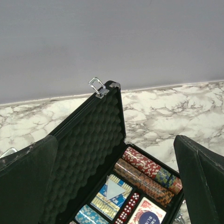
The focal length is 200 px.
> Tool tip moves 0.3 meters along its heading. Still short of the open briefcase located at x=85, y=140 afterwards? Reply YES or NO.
NO
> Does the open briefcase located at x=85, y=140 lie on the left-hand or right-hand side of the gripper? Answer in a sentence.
For alignment with the open briefcase located at x=85, y=140, the direction of travel is left.
